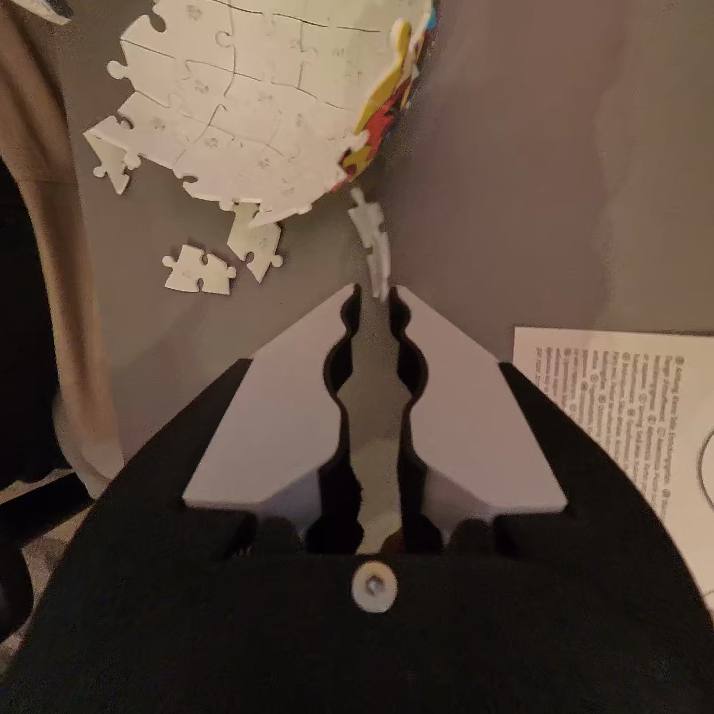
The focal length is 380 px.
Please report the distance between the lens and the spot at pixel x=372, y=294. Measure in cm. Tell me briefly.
From the viewpoint of this photo, the spot at pixel x=372, y=294 is 16.6cm away.
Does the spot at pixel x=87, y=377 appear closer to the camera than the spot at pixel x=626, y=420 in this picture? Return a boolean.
False
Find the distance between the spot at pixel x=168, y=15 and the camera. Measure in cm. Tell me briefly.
The depth of the spot at pixel x=168, y=15 is 13.2cm.
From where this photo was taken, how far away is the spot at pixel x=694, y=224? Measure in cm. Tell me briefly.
Relative to the camera, the spot at pixel x=694, y=224 sits at a depth of 11.8cm.
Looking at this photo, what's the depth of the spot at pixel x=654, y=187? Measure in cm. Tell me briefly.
In this image, the depth of the spot at pixel x=654, y=187 is roughly 12.0cm.
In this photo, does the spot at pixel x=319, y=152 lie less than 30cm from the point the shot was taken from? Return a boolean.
True
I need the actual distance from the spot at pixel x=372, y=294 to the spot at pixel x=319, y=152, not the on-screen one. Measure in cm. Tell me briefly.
The 3D distance between the spot at pixel x=372, y=294 and the spot at pixel x=319, y=152 comes to 6.1cm.
